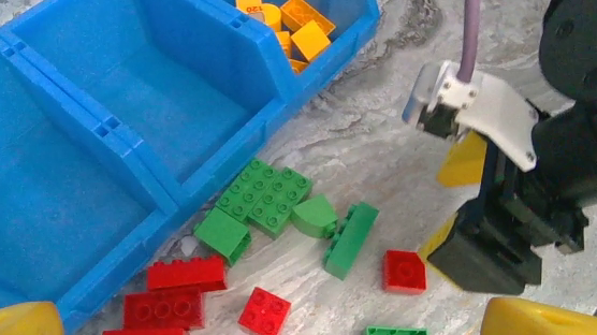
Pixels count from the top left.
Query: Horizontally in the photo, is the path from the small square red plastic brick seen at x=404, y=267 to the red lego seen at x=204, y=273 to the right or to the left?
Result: left
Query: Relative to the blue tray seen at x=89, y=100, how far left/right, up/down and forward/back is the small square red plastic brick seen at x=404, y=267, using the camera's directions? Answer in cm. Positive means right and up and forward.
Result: 26.1, -14.0, 1.2
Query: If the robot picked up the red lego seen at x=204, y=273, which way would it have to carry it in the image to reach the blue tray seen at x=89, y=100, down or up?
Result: up
